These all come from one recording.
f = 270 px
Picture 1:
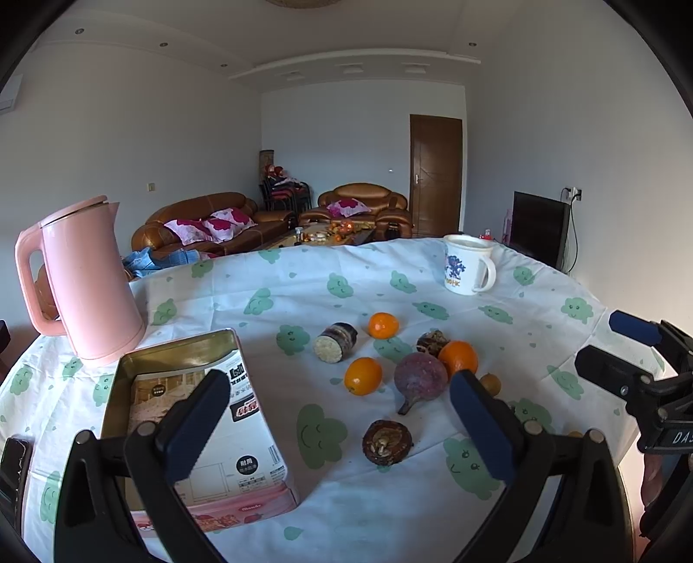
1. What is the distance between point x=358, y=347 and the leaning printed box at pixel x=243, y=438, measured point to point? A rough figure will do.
7 inches
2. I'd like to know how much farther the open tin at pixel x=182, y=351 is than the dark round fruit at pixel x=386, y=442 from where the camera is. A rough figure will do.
4 inches
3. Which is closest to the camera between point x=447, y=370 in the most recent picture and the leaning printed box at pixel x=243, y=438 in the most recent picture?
the leaning printed box at pixel x=243, y=438 in the most recent picture
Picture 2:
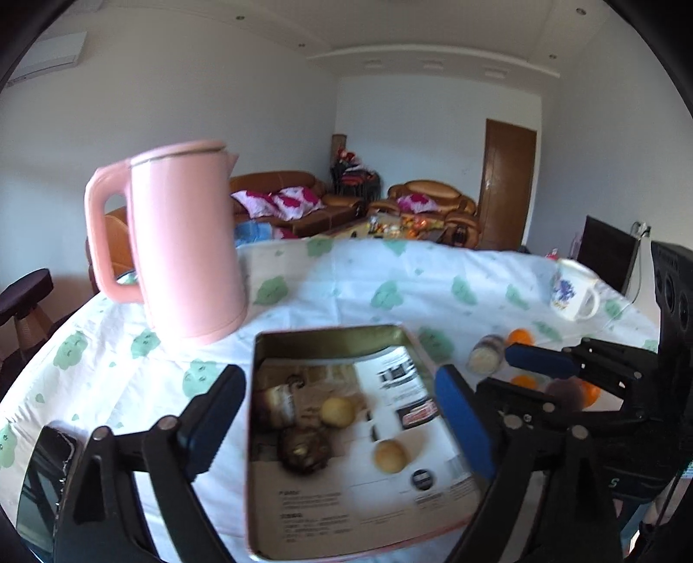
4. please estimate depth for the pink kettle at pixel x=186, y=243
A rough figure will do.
9 inches
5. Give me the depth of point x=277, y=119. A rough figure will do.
114 inches
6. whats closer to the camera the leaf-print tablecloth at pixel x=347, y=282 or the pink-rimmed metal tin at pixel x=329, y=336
the pink-rimmed metal tin
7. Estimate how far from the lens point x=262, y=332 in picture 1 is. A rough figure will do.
14 inches
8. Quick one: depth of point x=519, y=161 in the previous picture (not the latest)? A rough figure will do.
71 inches
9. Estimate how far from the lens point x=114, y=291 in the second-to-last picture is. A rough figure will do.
11 inches
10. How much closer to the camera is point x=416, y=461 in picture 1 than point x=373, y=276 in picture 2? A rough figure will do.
10 inches
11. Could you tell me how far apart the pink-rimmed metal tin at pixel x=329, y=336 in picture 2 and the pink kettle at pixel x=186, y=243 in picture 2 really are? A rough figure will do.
7 inches
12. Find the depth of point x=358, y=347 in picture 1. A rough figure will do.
13 inches
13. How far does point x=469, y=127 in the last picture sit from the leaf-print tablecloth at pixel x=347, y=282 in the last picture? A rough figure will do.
171 inches
